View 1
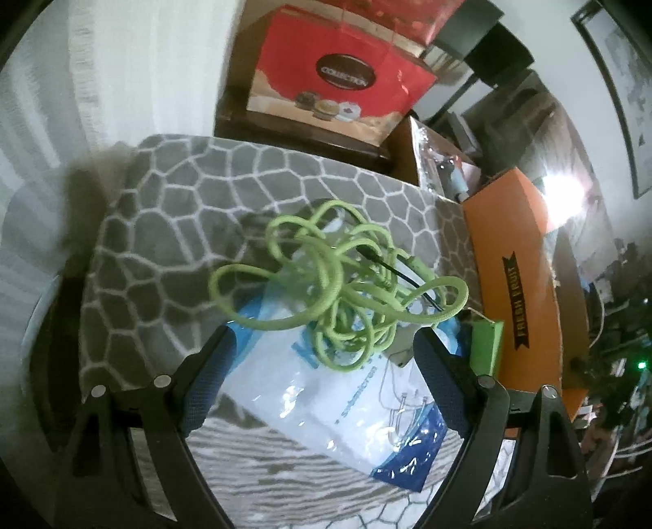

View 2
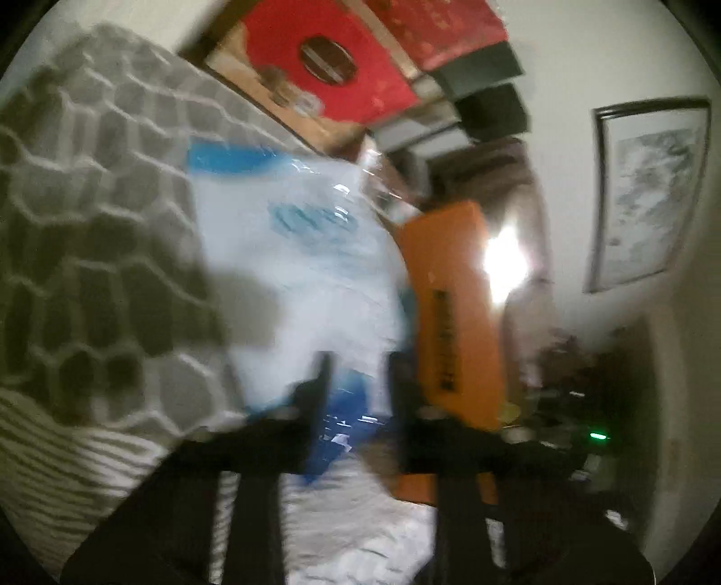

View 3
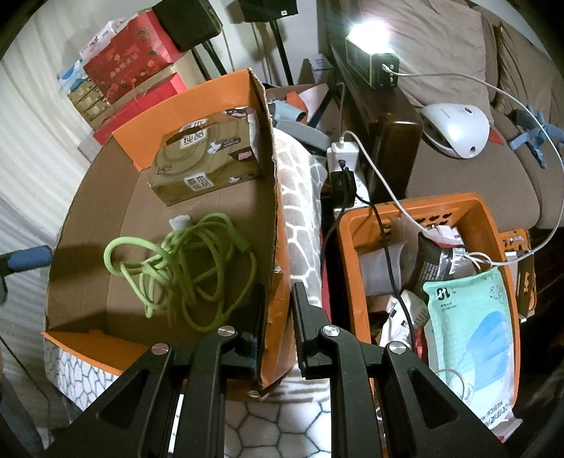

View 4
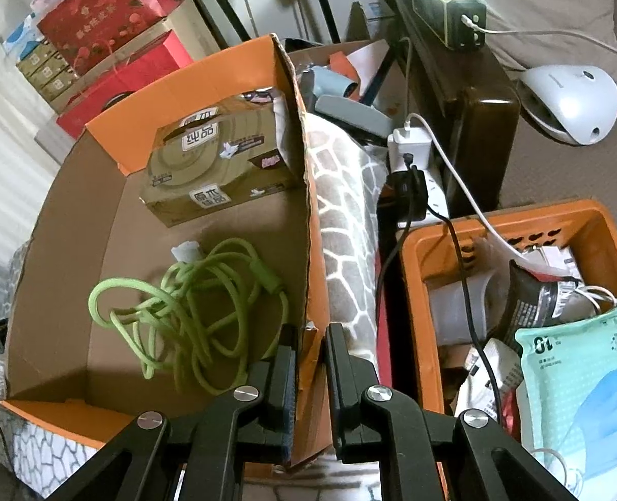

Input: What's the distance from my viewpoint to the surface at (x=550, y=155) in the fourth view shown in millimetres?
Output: about 387 mm
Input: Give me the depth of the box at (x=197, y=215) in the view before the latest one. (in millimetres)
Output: about 233 mm
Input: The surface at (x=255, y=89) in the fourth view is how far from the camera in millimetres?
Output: about 260 mm
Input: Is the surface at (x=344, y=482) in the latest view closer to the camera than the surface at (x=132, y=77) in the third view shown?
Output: yes
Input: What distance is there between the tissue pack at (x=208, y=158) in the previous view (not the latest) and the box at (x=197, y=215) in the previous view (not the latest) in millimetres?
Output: about 65 mm
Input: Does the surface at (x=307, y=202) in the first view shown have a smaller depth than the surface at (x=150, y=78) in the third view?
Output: yes
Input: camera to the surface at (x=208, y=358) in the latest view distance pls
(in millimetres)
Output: about 204 mm
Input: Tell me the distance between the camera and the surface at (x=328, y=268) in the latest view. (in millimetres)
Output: about 219 mm
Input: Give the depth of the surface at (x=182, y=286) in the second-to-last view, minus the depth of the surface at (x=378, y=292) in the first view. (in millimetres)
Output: 43 mm
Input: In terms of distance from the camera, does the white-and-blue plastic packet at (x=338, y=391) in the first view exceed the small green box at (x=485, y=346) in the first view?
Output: no
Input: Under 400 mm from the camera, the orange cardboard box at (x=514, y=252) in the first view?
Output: yes
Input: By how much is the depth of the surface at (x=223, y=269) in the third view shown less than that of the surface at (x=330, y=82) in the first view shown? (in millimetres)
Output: 210 mm
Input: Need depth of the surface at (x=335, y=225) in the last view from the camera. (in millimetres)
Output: about 236 mm
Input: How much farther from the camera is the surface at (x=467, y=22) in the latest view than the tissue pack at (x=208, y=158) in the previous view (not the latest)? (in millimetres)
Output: 57 mm
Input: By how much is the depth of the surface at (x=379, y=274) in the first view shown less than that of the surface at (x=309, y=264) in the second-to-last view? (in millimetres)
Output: 32 mm
